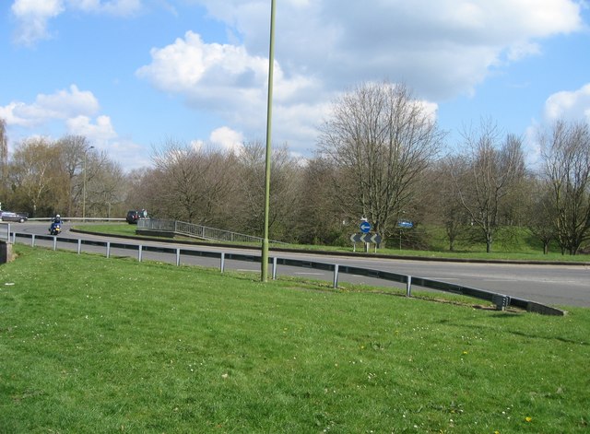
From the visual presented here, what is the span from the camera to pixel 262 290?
1218cm

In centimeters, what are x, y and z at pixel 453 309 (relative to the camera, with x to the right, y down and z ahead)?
(318, 185, 1079)

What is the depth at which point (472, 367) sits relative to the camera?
6.25 meters

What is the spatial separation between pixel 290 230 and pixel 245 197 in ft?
18.7

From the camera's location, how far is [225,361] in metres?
6.21

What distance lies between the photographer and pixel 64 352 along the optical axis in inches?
255

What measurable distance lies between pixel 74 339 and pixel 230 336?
2.03 meters

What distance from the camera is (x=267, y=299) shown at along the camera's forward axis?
428 inches

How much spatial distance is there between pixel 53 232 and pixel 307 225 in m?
22.2

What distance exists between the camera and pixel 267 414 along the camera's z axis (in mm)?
4734

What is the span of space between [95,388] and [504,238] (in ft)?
170

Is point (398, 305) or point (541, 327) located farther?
point (398, 305)

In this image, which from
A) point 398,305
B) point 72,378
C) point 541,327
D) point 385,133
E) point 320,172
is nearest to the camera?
point 72,378

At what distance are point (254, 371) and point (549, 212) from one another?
4816cm

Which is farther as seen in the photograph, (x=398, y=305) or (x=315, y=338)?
(x=398, y=305)

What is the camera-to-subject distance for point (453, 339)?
768cm

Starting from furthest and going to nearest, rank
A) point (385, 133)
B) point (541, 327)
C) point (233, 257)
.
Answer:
point (385, 133) → point (233, 257) → point (541, 327)

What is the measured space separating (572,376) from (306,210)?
4568 centimetres

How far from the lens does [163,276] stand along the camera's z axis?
1414 centimetres

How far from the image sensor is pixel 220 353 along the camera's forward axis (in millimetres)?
6574

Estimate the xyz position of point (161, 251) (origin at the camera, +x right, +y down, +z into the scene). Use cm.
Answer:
(-476, 122, 1920)

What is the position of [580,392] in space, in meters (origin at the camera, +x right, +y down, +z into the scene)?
(2.91, 1.79, 5.48)

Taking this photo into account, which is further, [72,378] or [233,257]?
[233,257]
